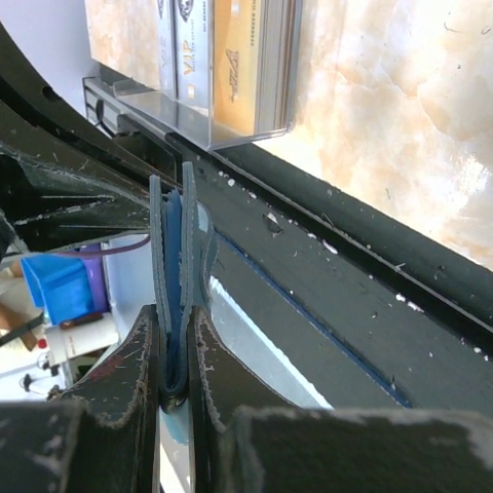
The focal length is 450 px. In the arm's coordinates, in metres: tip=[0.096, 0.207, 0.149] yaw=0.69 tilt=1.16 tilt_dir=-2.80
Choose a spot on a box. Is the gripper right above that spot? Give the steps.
Box: at (221, 98)
Spot straight below the gripper: (464, 227)
Offset right in the image ≈ -0.179 m
Offset up in the image ≈ 0.022 m
Image right, in the arm's axes = (cos(yaw), sin(yaw)) = (cos(0.69), sin(0.69)) = (0.771, 0.637)
Image up, in the arm's axes = (-sin(yaw), cos(yaw)) = (-0.637, 0.771)
Move = offset right * image right + offset up * image up = -0.179 * (0.771, 0.637) + 0.022 * (-0.637, 0.771) = (-0.152, -0.097) m
Target = tip + move = (0.096, 0.207) + (-0.152, -0.097) = (-0.056, 0.110) m
Length of the move = sqrt((-0.152)^2 + (-0.097)^2) = 0.180 m
Lined up (within 0.02 m)? 0.180 >= 0.02, so no
